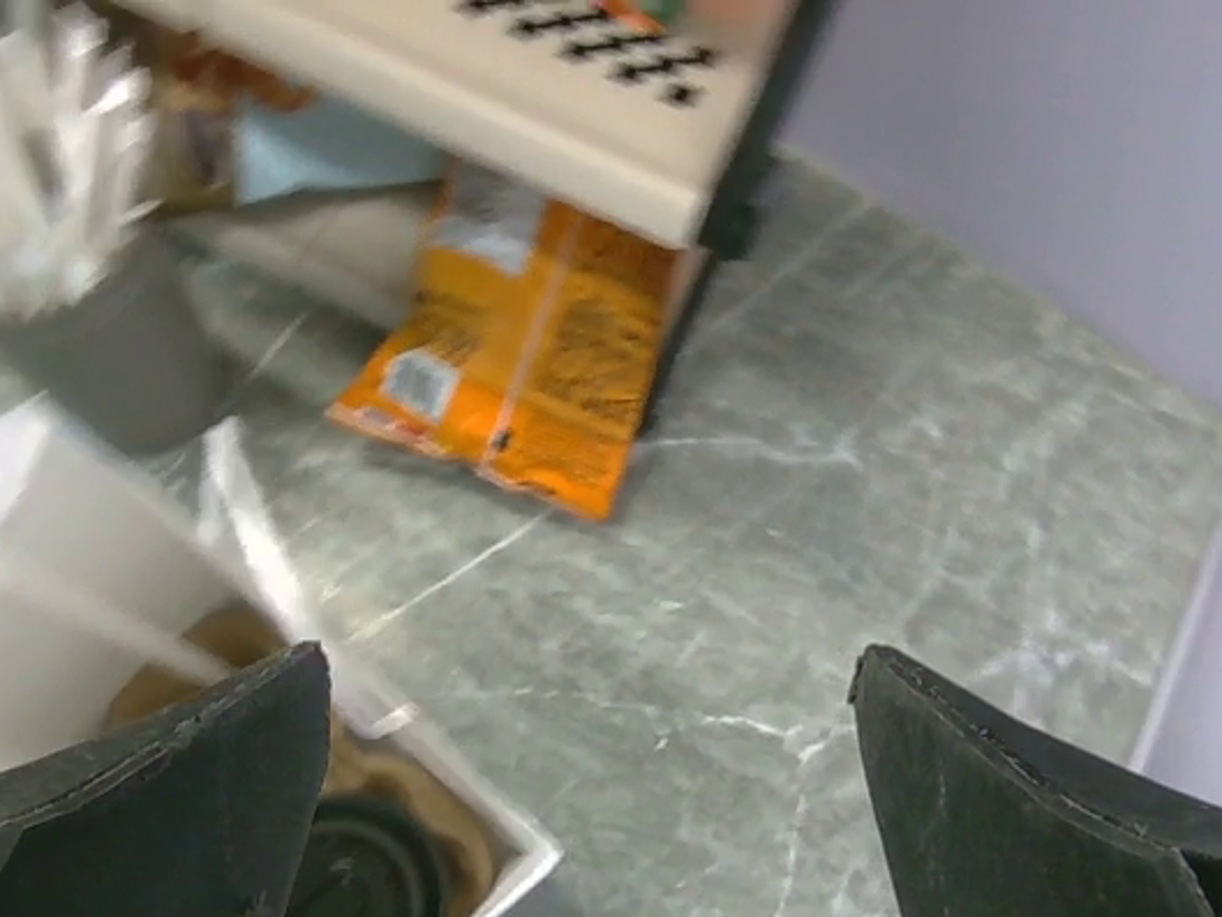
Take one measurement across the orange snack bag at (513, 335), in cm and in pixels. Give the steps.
Actual span ≈ 14.6 cm
Edges: (416, 298), (650, 387)
Span in the image = sqrt((650 - 416)^2 + (387 - 298)^2) = 250 px
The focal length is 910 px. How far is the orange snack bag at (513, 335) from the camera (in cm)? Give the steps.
Distance from the camera = focal length * actual span / span in the image = 910 * 14.6 / 250 = 53.1 cm
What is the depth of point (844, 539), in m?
0.59
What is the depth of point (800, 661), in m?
0.57
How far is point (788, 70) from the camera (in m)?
0.36
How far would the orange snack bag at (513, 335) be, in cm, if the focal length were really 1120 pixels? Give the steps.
Distance from the camera = focal length * actual span / span in the image = 1120 * 14.6 / 250 = 65.4 cm
